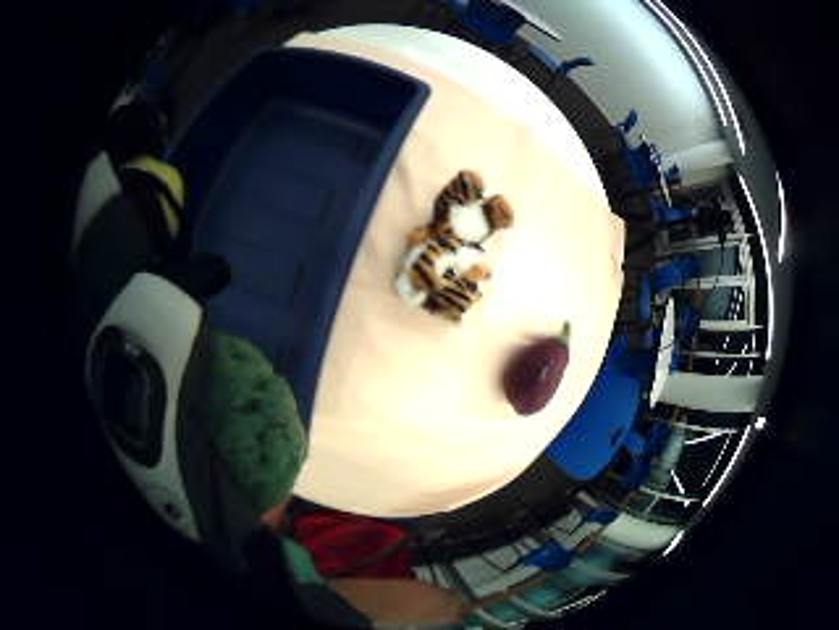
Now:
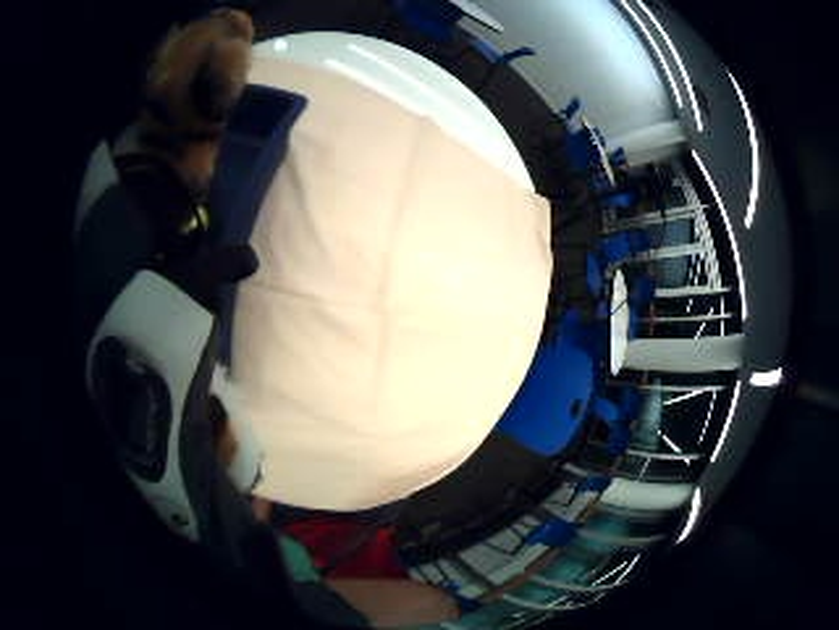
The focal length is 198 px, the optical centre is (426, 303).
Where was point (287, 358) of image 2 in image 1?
[373, 360]
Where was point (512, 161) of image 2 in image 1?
[594, 176]
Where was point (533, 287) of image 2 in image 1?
[603, 308]
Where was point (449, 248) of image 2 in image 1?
[541, 262]
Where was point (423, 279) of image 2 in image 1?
[516, 292]
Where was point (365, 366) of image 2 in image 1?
[451, 375]
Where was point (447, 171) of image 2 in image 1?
[540, 183]
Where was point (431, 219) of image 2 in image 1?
[527, 231]
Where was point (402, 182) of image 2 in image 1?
[502, 189]
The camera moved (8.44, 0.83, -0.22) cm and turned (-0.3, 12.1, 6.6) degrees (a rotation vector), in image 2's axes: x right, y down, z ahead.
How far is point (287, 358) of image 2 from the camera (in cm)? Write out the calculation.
Same point in image 1: (373, 360)
Lens distortion: too large to triangulate
Estimated depth ≈ 23.9 cm
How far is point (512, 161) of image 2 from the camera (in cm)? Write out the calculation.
Same point in image 1: (594, 176)
Lens distortion: too large to triangulate
Estimated depth ≈ 46.3 cm
